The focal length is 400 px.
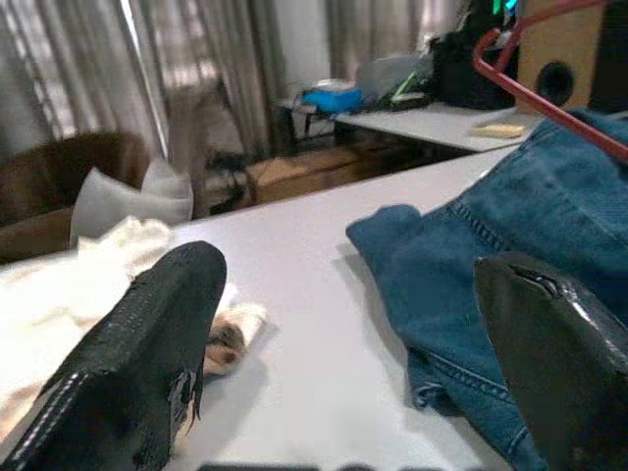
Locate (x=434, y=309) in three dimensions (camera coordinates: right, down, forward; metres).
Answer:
(0.090, 0.057, 0.308)

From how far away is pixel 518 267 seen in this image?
0.277 ft

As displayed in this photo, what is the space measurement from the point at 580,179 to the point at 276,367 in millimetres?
268

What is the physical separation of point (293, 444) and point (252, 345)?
110 mm

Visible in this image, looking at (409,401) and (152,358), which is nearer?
(152,358)

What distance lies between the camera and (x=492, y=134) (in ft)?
2.907

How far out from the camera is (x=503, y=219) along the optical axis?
292mm

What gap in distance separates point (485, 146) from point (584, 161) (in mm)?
572

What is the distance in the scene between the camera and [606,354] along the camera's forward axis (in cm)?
6.2

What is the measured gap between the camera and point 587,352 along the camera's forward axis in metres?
0.065

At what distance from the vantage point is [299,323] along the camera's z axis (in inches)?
14.94

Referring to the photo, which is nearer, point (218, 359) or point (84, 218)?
point (218, 359)

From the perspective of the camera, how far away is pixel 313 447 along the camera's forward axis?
260 mm

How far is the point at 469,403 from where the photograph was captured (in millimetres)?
248

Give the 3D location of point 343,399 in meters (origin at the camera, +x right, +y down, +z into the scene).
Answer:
(0.019, 0.119, 0.291)

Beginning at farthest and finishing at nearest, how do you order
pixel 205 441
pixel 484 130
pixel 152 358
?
pixel 484 130 → pixel 205 441 → pixel 152 358

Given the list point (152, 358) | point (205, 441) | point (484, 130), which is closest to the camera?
point (152, 358)

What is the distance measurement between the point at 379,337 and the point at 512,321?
27.3cm

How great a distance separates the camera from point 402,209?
0.435 meters

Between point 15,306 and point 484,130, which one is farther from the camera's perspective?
point 484,130

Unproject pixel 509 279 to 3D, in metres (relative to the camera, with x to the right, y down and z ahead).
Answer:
(0.041, 0.009, 0.085)

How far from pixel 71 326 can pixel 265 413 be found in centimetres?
16.1

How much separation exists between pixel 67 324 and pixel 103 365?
29.7 centimetres
